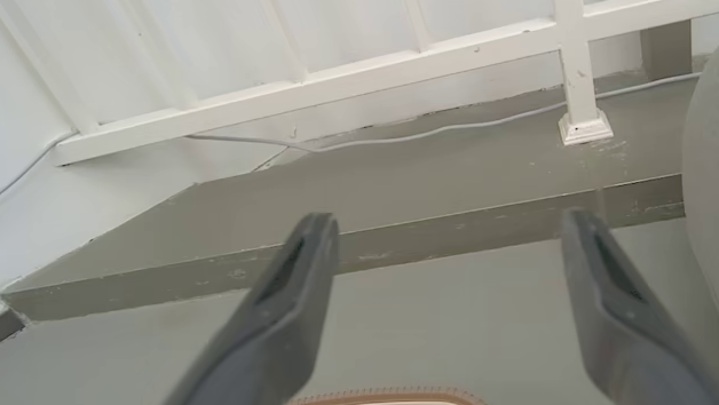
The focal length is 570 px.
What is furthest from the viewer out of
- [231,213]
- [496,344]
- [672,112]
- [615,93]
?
[231,213]

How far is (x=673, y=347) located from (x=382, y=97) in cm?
105.9

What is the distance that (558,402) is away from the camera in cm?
56.9

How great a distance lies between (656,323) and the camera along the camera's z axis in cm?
7.5

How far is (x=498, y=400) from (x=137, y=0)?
0.728 m

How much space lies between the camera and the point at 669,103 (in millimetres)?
810

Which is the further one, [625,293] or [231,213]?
[231,213]

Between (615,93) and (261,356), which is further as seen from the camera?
(615,93)

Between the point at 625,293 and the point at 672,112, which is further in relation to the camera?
the point at 672,112

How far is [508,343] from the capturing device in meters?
0.653

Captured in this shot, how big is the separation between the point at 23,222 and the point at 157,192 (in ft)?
0.721

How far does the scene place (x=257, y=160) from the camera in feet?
3.833

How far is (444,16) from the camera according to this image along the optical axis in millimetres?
999

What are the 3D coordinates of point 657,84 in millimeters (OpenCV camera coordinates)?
(491, -195, 865)

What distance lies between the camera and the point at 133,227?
1082 millimetres

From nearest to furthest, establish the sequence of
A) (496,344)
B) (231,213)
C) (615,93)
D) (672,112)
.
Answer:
(496,344)
(672,112)
(615,93)
(231,213)

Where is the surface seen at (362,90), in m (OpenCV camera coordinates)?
(0.006, -0.165, 0.831)

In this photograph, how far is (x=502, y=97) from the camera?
106.2cm

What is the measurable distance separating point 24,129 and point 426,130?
2.185 feet

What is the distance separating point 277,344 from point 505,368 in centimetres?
59.5

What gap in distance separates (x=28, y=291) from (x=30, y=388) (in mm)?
181

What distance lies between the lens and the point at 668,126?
2.502 feet

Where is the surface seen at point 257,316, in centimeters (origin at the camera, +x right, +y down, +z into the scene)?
(-1.5, 1.7, 8.6)
